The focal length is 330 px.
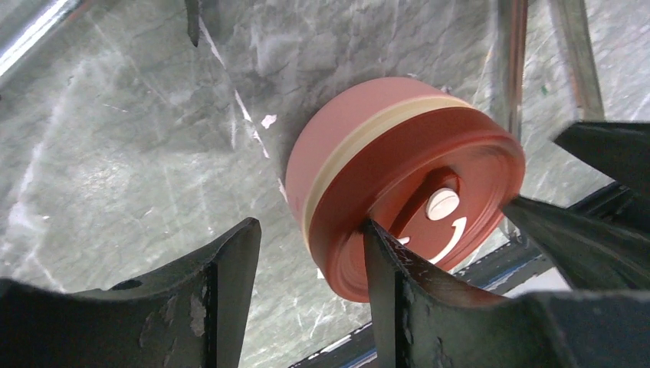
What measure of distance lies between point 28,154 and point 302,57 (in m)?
0.125

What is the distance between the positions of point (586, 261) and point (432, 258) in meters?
0.073

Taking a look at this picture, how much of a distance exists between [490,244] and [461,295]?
0.321 metres

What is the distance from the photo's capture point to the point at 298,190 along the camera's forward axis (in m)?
0.163

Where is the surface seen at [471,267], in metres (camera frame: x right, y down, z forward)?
(0.162, 0.090, 0.361)

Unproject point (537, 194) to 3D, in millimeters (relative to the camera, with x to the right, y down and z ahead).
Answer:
(213, 8, 328)

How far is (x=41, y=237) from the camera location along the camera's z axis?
15.8 cm

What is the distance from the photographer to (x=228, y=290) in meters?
0.100

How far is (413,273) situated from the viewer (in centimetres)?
8.6

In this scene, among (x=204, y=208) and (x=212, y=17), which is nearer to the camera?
(x=212, y=17)

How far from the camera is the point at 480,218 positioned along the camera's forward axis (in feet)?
0.580

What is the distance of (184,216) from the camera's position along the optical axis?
18.3 cm

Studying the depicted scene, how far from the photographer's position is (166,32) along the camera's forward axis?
0.431 ft

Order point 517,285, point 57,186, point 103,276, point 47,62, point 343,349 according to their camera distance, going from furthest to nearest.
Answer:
point 517,285, point 343,349, point 103,276, point 57,186, point 47,62

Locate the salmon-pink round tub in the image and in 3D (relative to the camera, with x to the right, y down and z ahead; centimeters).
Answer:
[337, 130], at (0.6, -2.5, 15.0)

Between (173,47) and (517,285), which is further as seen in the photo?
(517,285)

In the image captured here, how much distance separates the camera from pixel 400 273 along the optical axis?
3.35 inches

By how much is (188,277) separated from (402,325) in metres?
0.052
